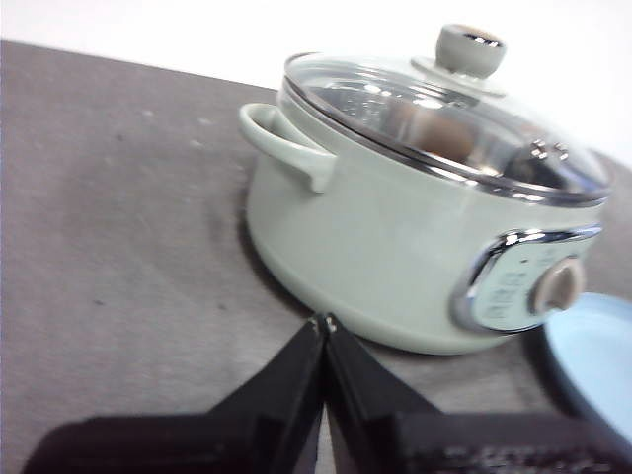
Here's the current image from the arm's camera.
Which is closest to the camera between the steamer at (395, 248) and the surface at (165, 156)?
The steamer at (395, 248).

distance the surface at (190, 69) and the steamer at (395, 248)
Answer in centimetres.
60.1 centimetres.

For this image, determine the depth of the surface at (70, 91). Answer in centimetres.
52.4 centimetres.

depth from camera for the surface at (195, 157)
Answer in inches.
18.5 inches.

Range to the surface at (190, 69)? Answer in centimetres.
72.0 centimetres.

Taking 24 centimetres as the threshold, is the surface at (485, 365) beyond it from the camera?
Yep.

